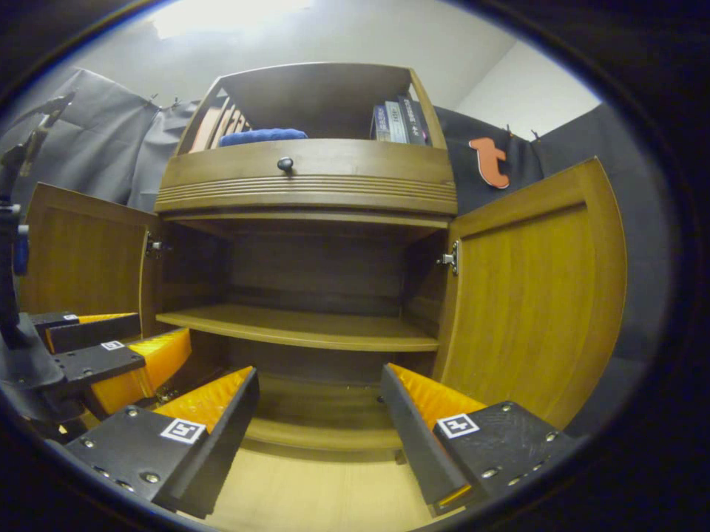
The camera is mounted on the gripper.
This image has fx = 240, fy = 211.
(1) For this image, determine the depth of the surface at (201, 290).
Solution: 51.2 cm.
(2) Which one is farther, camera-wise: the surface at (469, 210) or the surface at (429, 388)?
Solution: The surface at (469, 210).
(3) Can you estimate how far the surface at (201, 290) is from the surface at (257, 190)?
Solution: 36.2 cm.
